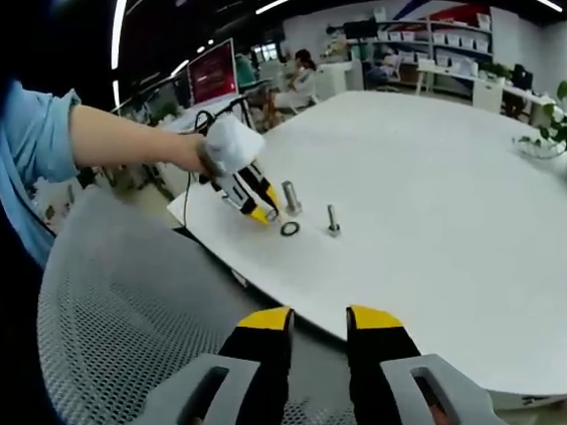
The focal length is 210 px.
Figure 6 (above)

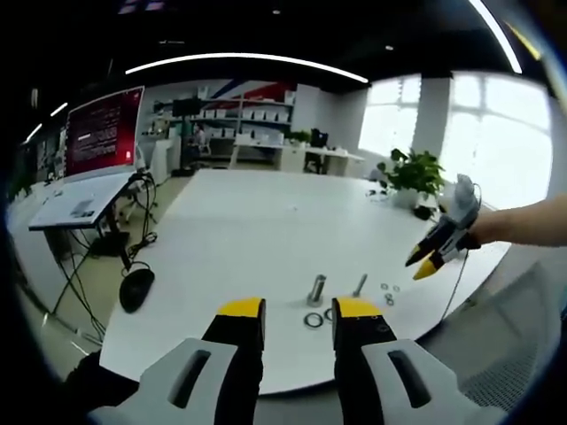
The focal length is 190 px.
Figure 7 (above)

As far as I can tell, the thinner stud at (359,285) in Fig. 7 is 14.0 inches from the camera.
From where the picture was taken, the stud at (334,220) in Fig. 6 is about 13.2 inches away.
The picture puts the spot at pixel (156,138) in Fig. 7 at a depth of 139.9 inches.
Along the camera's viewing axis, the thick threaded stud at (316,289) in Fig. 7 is 12.7 inches out.
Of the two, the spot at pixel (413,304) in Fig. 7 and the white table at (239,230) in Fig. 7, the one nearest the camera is the spot at pixel (413,304) in Fig. 7.
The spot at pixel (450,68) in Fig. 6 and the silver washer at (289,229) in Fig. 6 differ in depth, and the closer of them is the silver washer at (289,229) in Fig. 6.
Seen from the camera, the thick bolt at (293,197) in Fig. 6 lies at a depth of 15.6 inches.
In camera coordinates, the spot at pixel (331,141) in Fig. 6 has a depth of 24.5 inches.
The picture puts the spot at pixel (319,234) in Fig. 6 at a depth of 14.2 inches.
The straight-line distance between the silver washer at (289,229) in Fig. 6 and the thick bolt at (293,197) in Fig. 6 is 2.4 inches.
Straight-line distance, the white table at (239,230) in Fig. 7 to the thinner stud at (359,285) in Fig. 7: 14.4 inches.
